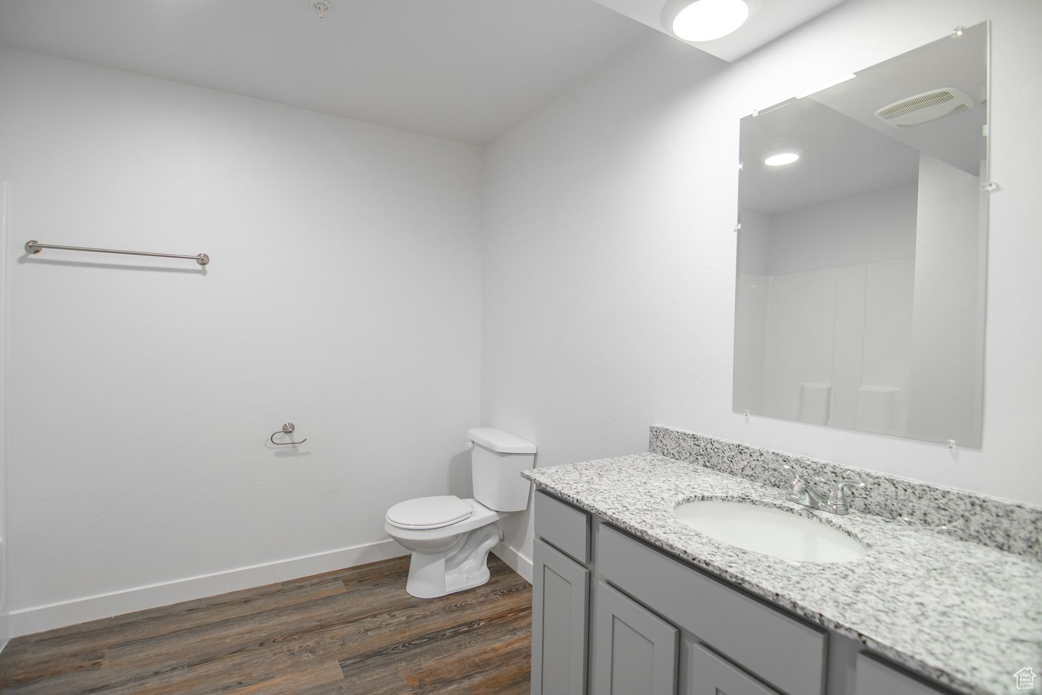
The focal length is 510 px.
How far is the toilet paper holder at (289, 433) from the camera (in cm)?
270.7
